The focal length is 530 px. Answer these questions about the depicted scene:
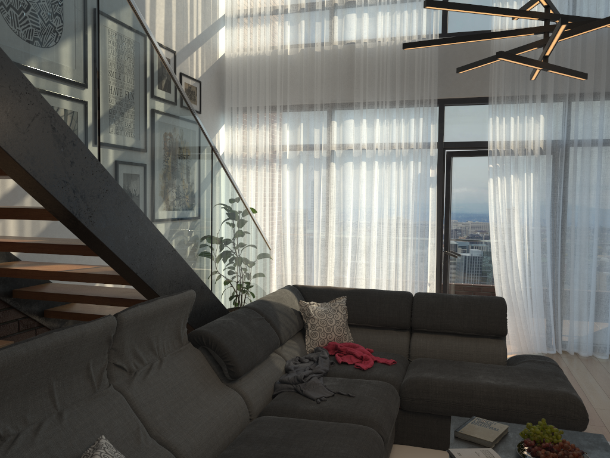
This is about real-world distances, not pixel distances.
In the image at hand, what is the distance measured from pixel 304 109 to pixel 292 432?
12.8 ft

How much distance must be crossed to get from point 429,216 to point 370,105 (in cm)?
128

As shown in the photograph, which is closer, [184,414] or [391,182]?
[184,414]

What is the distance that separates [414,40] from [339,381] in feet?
12.3

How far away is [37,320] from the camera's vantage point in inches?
135

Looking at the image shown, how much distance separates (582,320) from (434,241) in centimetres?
152

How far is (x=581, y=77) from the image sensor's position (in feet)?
7.54

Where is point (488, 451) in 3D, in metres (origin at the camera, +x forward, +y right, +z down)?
(2.29, 0.79, 0.96)

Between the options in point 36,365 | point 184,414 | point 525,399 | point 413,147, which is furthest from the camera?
point 413,147

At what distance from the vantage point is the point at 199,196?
310 cm

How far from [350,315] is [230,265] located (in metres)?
0.99

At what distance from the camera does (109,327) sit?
2012mm

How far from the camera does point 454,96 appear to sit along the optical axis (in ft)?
17.5

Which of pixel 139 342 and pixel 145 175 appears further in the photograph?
pixel 145 175

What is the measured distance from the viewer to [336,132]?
218 inches

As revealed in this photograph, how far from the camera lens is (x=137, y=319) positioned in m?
2.19

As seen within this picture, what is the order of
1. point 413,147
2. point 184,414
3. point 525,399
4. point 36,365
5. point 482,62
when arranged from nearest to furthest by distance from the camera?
1. point 36,365
2. point 184,414
3. point 482,62
4. point 525,399
5. point 413,147

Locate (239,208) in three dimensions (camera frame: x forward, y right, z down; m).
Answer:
(3.66, -0.45, -0.14)

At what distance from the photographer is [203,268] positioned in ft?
10.4

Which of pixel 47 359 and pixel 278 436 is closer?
pixel 47 359

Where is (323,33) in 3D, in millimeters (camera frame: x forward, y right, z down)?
(5641, 194, -2083)

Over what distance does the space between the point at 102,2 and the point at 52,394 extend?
157 cm

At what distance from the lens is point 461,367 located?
332 cm
